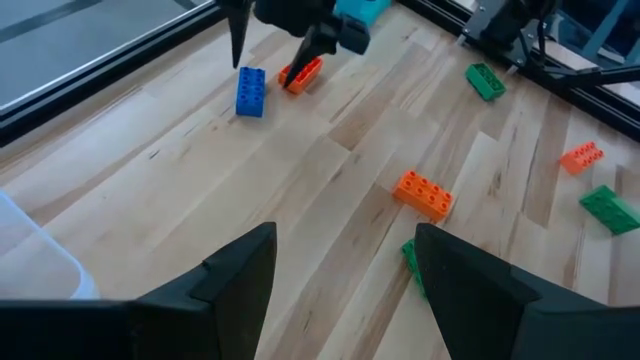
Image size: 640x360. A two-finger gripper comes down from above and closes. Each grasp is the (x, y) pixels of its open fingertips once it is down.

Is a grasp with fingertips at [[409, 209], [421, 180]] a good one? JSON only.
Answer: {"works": true}

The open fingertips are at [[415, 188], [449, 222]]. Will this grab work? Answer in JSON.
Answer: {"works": false, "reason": "finger_hits_object"}

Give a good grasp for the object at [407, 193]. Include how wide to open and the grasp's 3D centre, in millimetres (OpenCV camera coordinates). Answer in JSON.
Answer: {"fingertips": [[409, 220], [430, 176]], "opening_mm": 75, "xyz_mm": [117, 17, 385]}

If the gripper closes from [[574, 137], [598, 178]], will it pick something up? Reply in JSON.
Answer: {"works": true}

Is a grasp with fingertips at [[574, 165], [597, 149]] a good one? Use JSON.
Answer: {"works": false, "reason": "finger_hits_object"}

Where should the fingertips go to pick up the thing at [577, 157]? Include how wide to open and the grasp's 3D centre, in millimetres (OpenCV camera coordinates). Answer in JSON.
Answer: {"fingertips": [[566, 147], [591, 172]], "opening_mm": 50, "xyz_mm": [389, -35, 487]}

